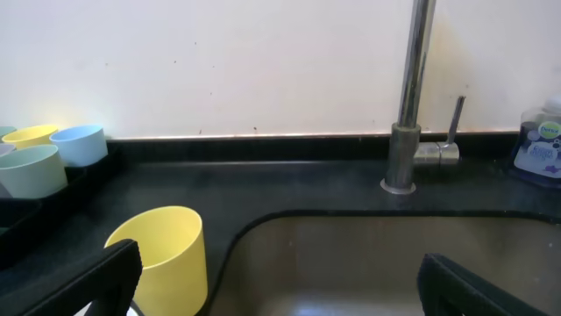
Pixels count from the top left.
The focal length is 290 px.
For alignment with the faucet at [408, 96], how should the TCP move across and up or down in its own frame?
right 16.8 cm / down 3.1 cm
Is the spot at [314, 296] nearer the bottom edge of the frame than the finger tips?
yes
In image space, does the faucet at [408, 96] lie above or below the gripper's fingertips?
above
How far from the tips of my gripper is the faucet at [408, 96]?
35.9 cm
